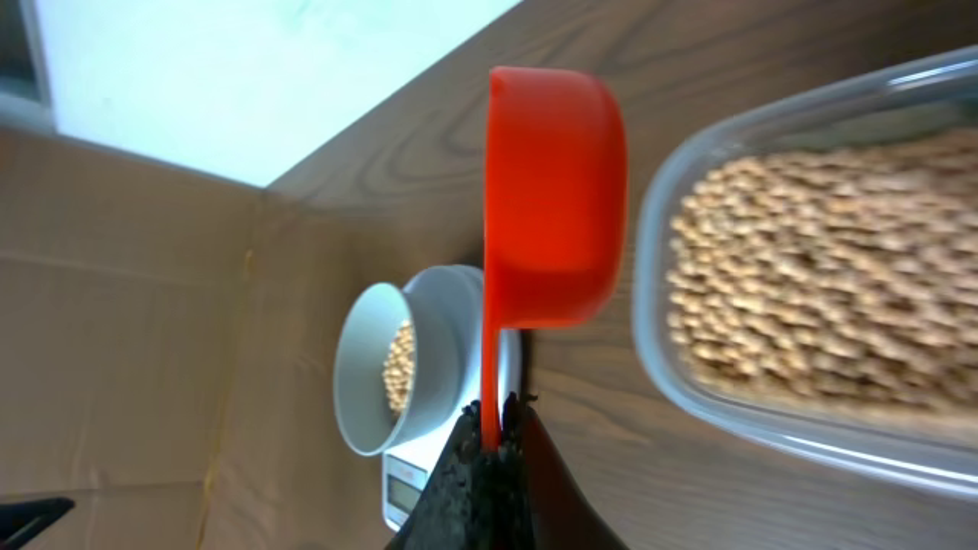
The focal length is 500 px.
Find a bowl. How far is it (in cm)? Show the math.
Location: (385, 306)
Edges: (397, 289), (397, 443)
Size in the image = 443 - 289 = 154 px
Real size ≈ 11.0 cm
Distance = focal length * real size / size in the image = 500 * 11.0 / 154 = 35.7 cm
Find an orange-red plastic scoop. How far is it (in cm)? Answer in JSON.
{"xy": [555, 142], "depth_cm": 9.5}
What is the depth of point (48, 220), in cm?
85.9
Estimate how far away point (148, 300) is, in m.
0.941
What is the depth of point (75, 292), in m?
0.876
